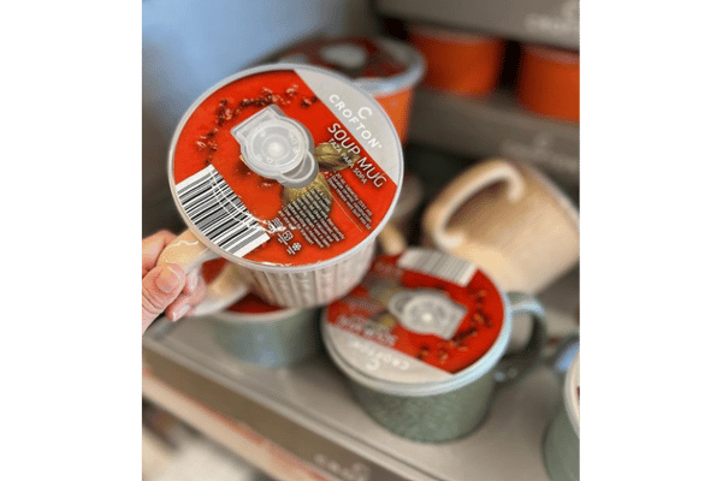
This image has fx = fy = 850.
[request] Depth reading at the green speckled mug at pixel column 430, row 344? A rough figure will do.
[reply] 53 cm.
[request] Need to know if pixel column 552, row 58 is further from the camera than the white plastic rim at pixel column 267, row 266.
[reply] Yes.
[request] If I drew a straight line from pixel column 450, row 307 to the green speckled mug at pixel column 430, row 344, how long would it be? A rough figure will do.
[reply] 3 cm.
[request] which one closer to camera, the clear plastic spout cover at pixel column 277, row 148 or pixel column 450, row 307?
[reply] The clear plastic spout cover at pixel column 277, row 148.
